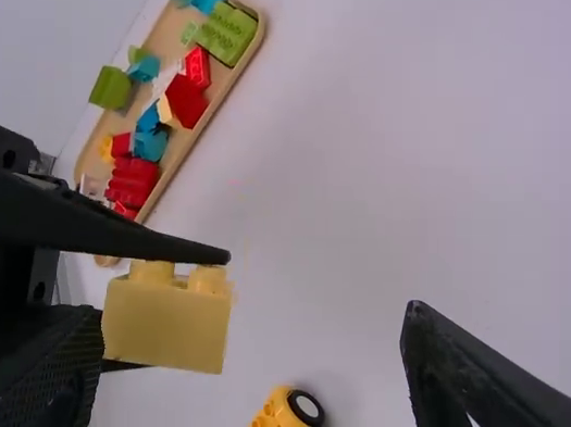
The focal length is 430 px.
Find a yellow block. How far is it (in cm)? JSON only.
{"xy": [164, 323], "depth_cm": 11.2}
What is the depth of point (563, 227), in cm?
22.4
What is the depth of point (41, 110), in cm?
79.6
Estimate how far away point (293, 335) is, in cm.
32.3
